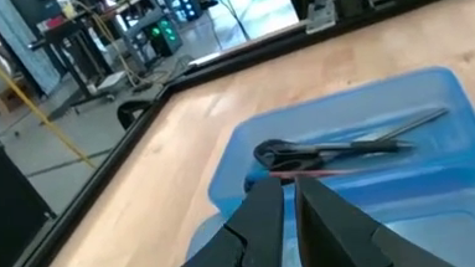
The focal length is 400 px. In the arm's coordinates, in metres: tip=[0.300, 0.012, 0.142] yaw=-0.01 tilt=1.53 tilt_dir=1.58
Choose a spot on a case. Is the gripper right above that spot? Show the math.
Case: at (440, 126)
Going straight down, the gripper lands: below the image
Offset right in the image ~ 0.119 m
Offset up in the image ~ 0.228 m
Image right, in the arm's axes = (cos(yaw), sin(yaw)) = (cos(-0.01), sin(-0.01)) = (1.000, -0.010)
Image up, in the arm's axes = (-sin(yaw), cos(yaw)) = (0.010, 1.000)
Move = offset right * image right + offset up * image up = 0.119 * (1.000, -0.010) + 0.228 * (0.010, 1.000) = (0.121, 0.227) m
New position = tip + move = (0.300, 0.012) + (0.121, 0.227) = (0.421, 0.239) m
Distance to move = sqrt(0.121**2 + 0.227**2) = 0.257 m
Lined up (within 0.02 m)? 0.257 >= 0.02, so no
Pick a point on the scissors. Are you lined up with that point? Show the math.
Scissors: at (342, 148)
Going straight down, the gripper lands: below the image
Offset right in the image ~ 0.033 m
Offset up in the image ~ 0.235 m
Image right, in the arm's axes = (cos(yaw), sin(yaw)) = (cos(-0.01), sin(-0.01)) = (1.000, -0.010)
Image up, in the arm's axes = (-sin(yaw), cos(yaw)) = (0.010, 1.000)
Move = offset right * image right + offset up * image up = 0.033 * (1.000, -0.010) + 0.235 * (0.010, 1.000) = (0.035, 0.235) m
New position = tip + move = (0.300, 0.012) + (0.035, 0.235) = (0.335, 0.247) m
Distance to move = sqrt(0.035**2 + 0.235**2) = 0.238 m
Lined up (within 0.02 m)? 0.238 >= 0.02, so no
